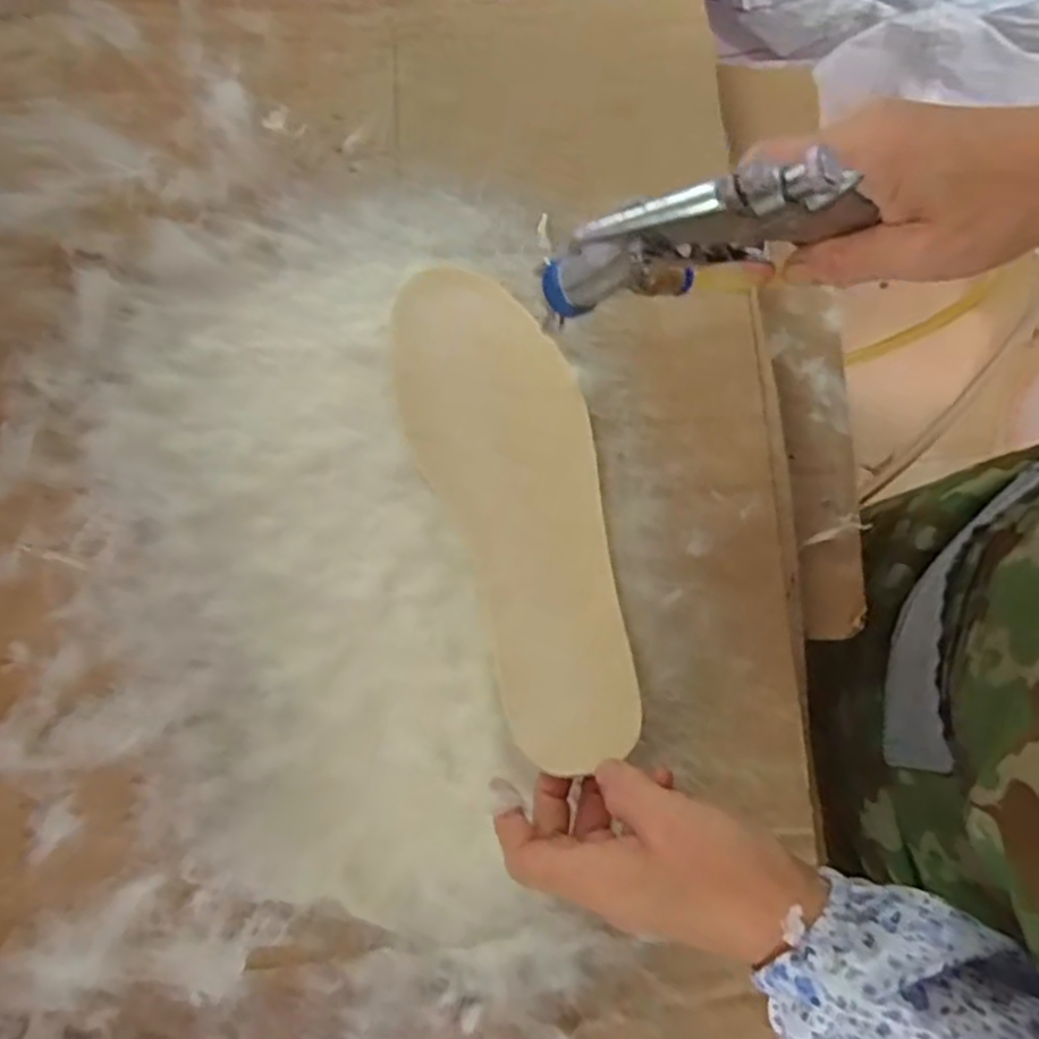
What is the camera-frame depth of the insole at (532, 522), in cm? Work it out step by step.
Edge pixels: (429, 267), (595, 770)
Physical span across the view ~ 27.1 cm
Span in the image = sqrt((595 - 429)**2 + (770 - 267)**2) = 530 px
Focal length ~ 800 px
Depth = focal length * physical span / span in the image = 800 * 27.1 / 530 = 40.9 cm
